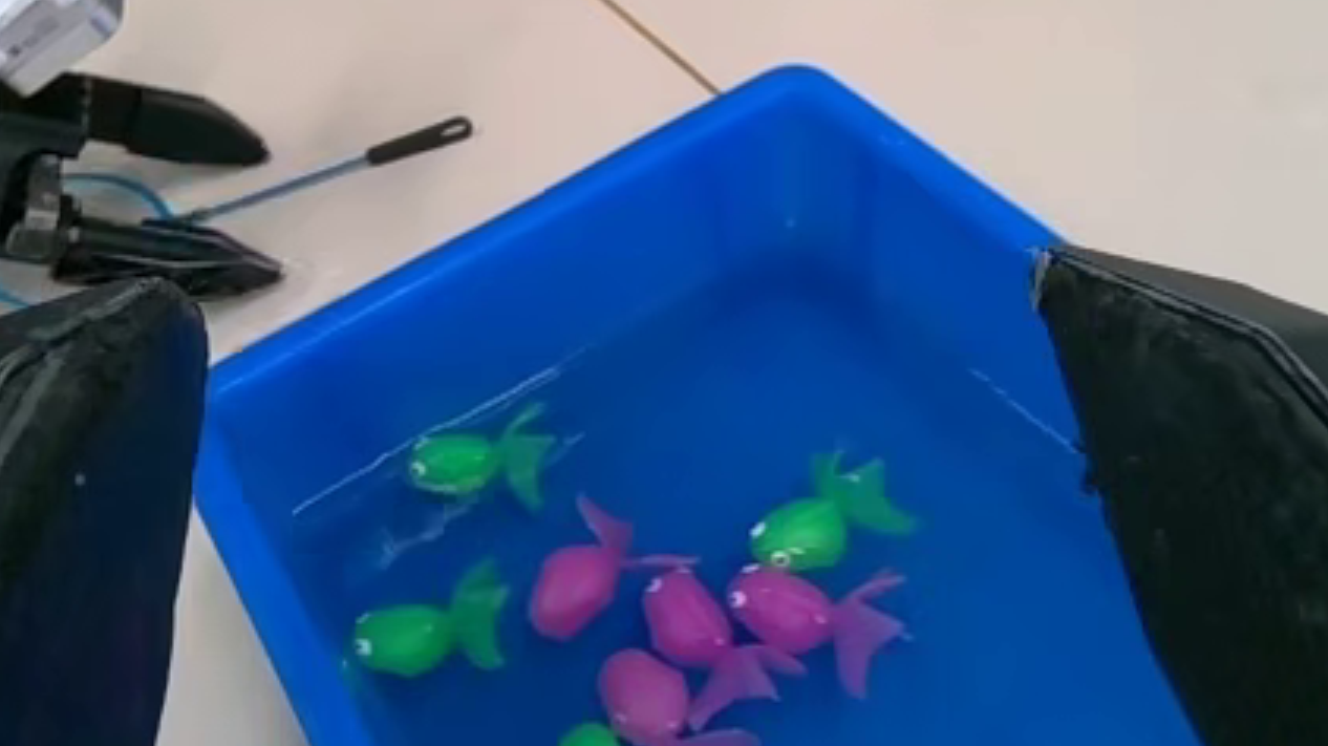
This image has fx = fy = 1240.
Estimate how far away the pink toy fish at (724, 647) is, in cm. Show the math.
Actual size ≈ 3.1 cm
Edges: (689, 571), (747, 696)
Apparent size = sqrt((747 - 689)^2 + (696 - 571)^2) = 138 px
Distance from the camera = focal length * actual size / apparent size = 1240 * 3.1 / 138 = 27.9 cm
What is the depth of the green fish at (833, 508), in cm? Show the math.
Actual size ≈ 3.6 cm
Edges: (751, 542), (882, 488)
Apparent size = sqrt((882 - 751)^2 + (542 - 488)^2) = 142 px
Distance from the camera = focal length * actual size / apparent size = 1240 * 3.6 / 142 = 31.4 cm
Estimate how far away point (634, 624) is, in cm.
28.9
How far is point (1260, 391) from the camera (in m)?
0.07
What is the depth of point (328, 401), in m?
0.31
